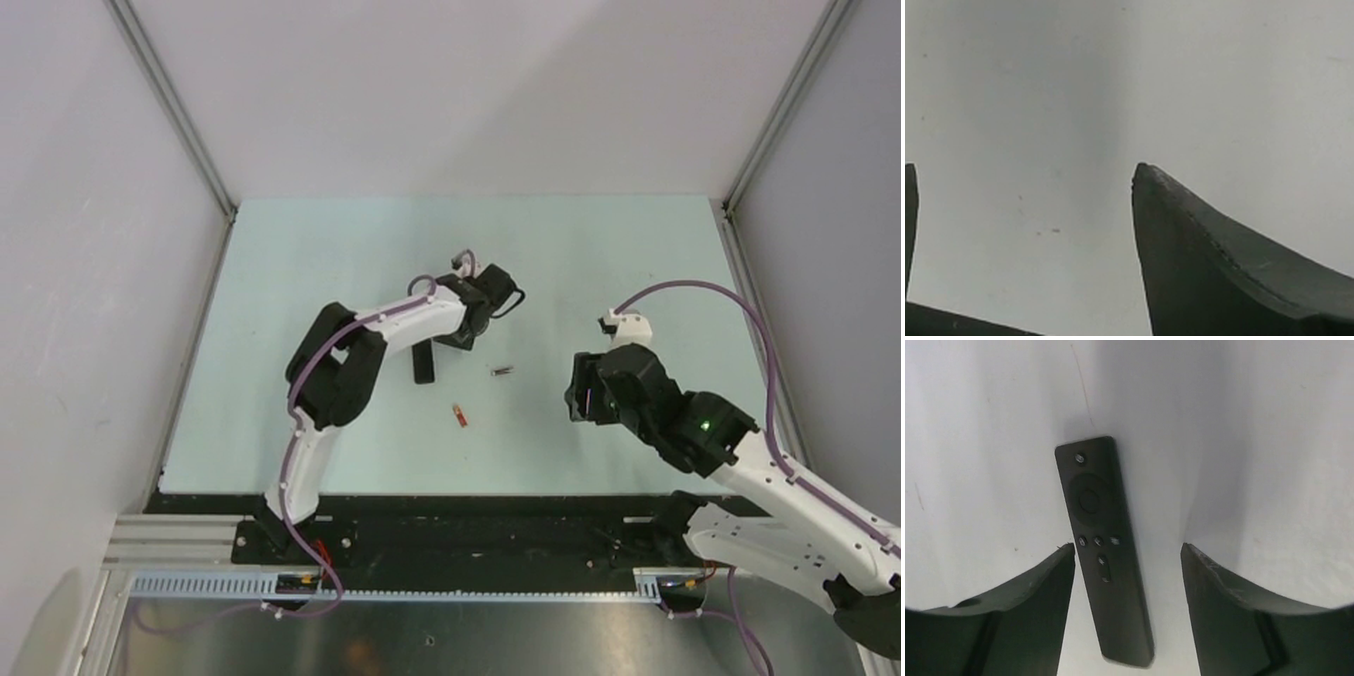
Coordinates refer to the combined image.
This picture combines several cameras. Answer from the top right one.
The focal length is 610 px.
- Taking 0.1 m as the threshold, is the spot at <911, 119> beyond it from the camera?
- Yes
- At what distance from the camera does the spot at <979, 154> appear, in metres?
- About 0.311 m
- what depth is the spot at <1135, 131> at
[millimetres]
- About 308 mm
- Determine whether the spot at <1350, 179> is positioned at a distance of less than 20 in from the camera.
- Yes
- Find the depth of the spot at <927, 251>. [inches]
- About 12.5 in
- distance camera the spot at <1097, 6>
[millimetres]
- About 300 mm
